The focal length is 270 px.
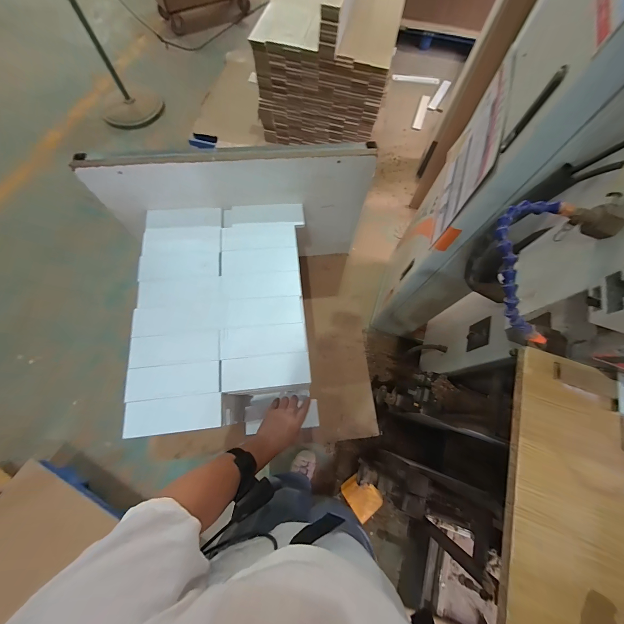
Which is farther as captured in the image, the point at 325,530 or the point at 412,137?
the point at 412,137

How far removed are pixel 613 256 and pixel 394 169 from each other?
1766mm

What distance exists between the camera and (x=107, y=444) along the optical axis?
1.196 meters

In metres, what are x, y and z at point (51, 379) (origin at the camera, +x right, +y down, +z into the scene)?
(-1.388, 0.361, 1.435)

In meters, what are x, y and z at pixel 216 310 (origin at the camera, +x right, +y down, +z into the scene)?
(-0.198, -0.003, 0.559)

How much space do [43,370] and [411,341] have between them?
1912 millimetres

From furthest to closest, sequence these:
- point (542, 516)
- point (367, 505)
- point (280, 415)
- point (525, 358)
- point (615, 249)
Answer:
point (367, 505), point (280, 415), point (525, 358), point (542, 516), point (615, 249)

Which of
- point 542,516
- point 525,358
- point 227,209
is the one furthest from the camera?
point 227,209

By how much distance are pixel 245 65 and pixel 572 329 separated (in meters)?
2.160

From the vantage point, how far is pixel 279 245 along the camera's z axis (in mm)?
610

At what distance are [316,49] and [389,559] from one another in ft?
7.033

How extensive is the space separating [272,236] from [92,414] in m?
1.275

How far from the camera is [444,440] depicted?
1.096 meters

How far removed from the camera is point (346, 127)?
1423 millimetres

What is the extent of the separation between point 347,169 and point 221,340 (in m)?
0.466

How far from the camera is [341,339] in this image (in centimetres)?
76.9

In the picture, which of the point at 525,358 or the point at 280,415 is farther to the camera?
the point at 280,415

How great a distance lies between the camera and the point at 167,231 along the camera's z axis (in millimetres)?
598

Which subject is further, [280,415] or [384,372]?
[384,372]

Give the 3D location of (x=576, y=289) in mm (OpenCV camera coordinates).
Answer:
(324, -28, 329)

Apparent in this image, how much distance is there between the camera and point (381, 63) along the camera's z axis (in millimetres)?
1150

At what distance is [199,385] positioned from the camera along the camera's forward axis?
0.511 meters

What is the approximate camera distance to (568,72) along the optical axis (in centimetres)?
38.7
